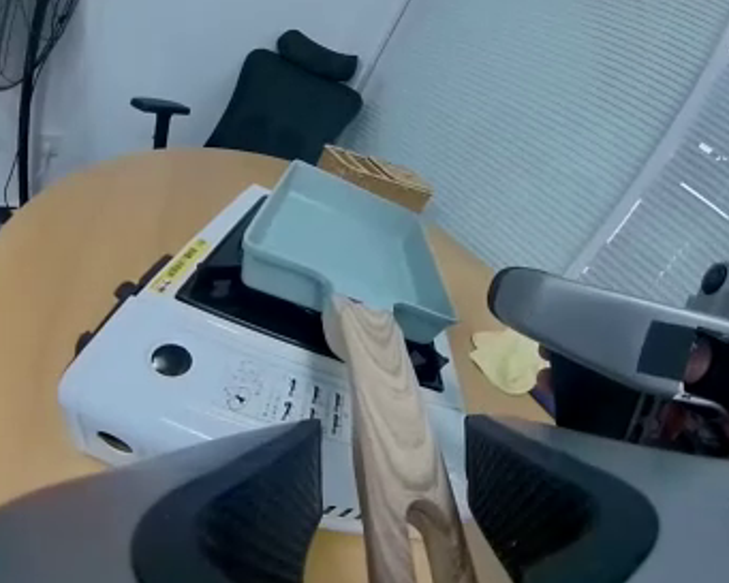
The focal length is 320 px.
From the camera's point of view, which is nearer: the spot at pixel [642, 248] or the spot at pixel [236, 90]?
spot at pixel [642, 248]
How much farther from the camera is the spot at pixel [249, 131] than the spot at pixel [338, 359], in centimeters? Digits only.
90.5
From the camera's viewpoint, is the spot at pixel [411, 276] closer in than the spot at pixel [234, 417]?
no
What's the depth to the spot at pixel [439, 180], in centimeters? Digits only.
97.4
